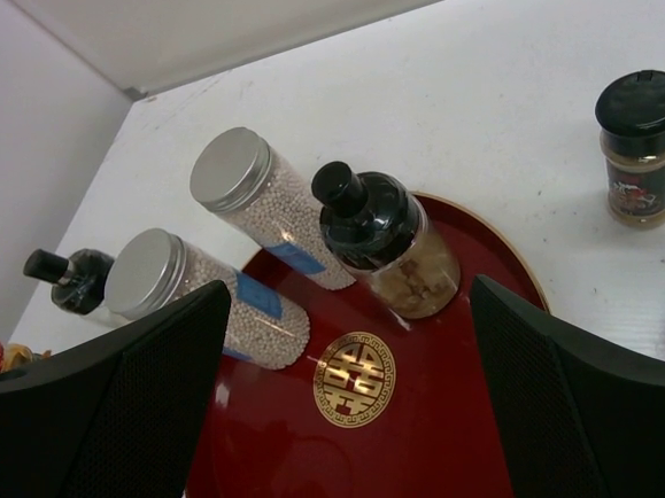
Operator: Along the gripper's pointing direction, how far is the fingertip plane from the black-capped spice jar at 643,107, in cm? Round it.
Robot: 11 centimeters.
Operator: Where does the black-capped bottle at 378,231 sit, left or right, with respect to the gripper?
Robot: Right.
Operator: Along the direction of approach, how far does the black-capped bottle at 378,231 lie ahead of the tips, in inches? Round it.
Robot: 3 inches.
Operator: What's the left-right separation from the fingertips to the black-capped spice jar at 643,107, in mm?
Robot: Right 144 millimeters.
